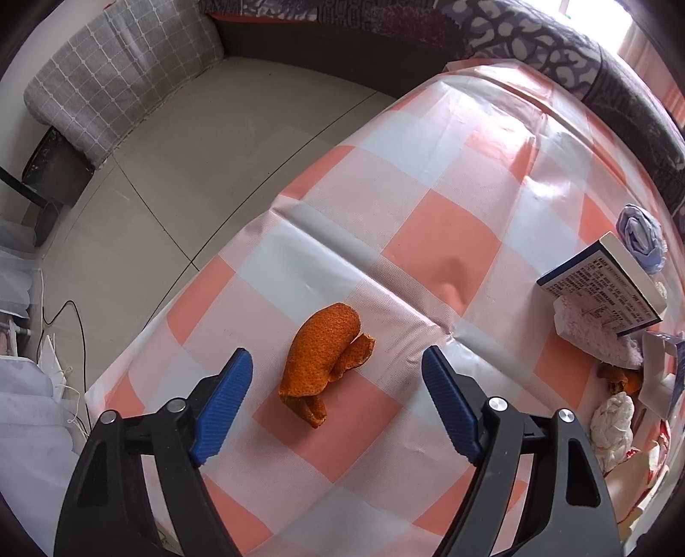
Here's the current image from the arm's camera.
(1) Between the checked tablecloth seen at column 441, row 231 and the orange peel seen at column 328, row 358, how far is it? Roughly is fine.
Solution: ~93 mm
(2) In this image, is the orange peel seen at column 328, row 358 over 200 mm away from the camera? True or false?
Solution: false
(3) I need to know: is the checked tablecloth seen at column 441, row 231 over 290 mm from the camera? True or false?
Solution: false
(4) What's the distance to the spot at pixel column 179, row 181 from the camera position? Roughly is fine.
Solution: ~504 mm
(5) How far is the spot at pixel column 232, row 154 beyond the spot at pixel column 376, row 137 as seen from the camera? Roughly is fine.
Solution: ~348 mm
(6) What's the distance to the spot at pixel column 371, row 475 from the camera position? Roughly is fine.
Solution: ~108 mm
